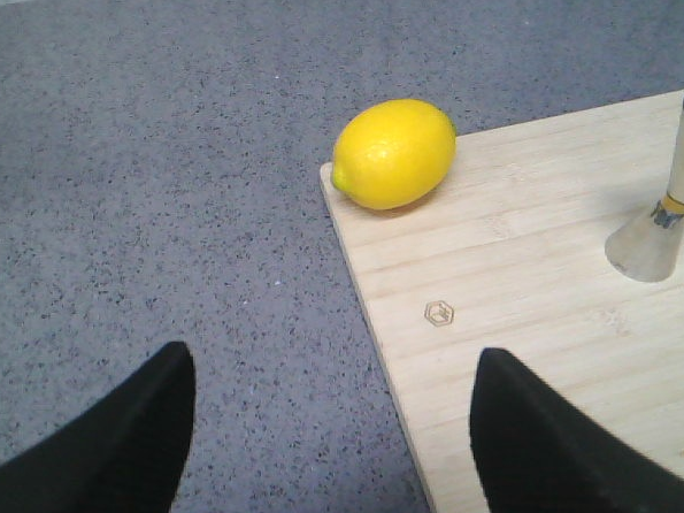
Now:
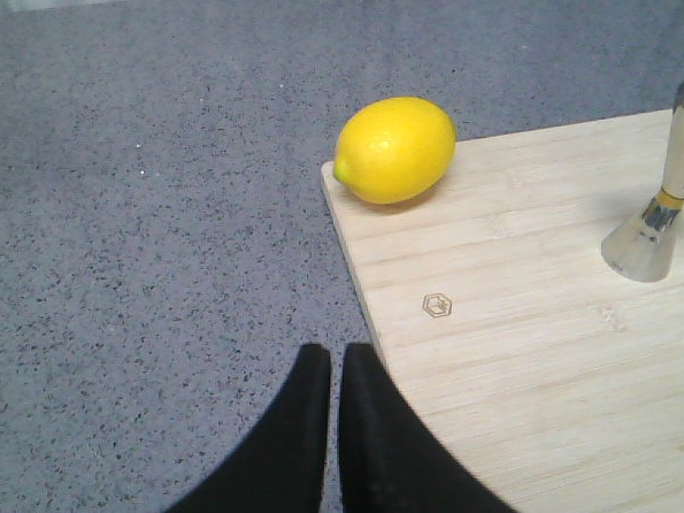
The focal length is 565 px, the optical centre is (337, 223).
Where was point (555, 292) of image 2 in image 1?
[558, 296]
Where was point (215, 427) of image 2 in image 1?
[222, 440]
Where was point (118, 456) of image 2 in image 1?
hidden
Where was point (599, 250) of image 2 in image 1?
[603, 249]
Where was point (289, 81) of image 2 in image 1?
[284, 71]
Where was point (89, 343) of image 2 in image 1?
[95, 359]
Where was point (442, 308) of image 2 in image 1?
[443, 316]
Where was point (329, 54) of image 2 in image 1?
[325, 40]
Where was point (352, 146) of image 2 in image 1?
[349, 156]
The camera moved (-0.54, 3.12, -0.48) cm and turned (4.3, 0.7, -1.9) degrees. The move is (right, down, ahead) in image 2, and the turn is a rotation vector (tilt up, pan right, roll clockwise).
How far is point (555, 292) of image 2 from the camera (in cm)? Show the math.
In image 1: (558, 296)
Lens distortion: small
Without the rotation = (558, 296) rotated by (-4.3, -0.7, 1.9) degrees = (550, 346)
Shift in y = 346 - 292 = 54 px
Pixels from centre = 346 - 223 = 123 px
Depth = (focal length * move down - pixels from centre * move ahead) / shift = (565 * 3.12 - 123 * (-0.48)) / 54 = (1762.8 - (-59.04)) / 54 = 1821.84 / 54 = 33.7 cm
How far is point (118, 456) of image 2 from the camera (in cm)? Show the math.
In image 1: hidden, so can't triangulate
Depth: about 29.0 cm
